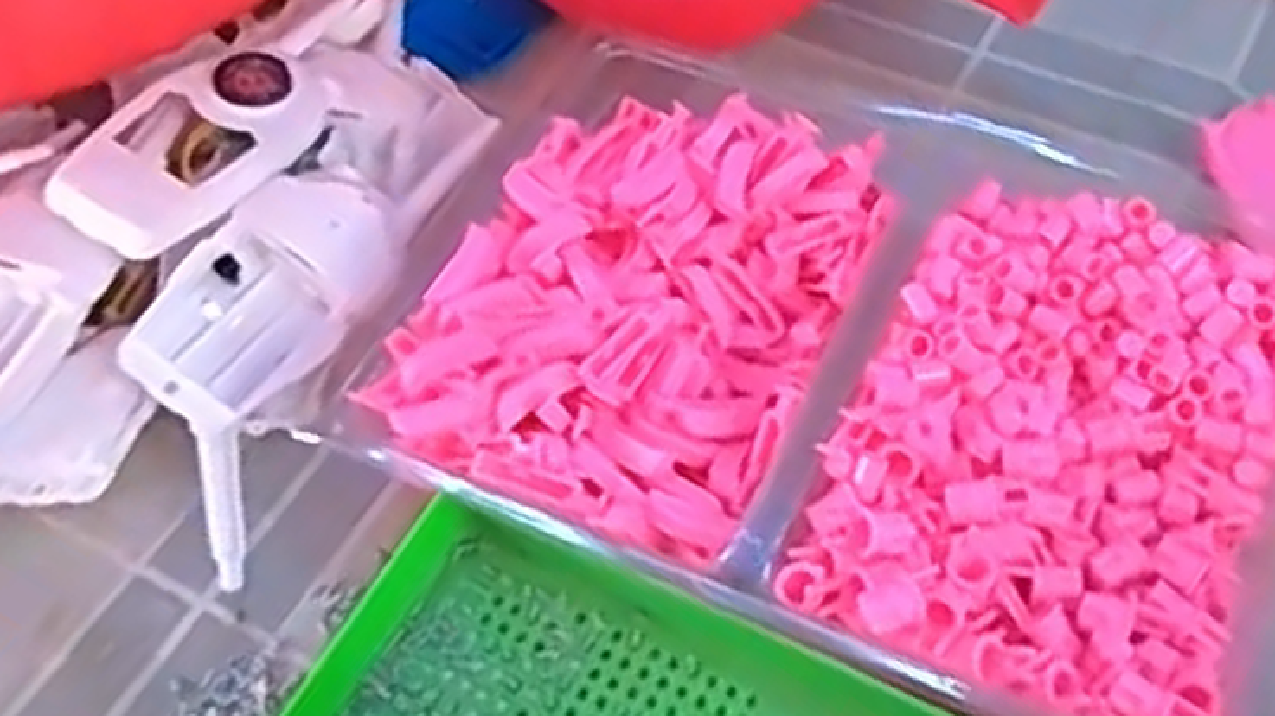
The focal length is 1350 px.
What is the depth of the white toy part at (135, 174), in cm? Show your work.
Opposite edges: (79, 232), (309, 65)
True size ≈ 10.9 cm
Size in the image = sqrt((309 - 79)^2 + (232 - 65)^2) = 284 px
Distance from the camera = focal length * true size / size in the image = 1350 * 10.9 / 284 = 51.8 cm
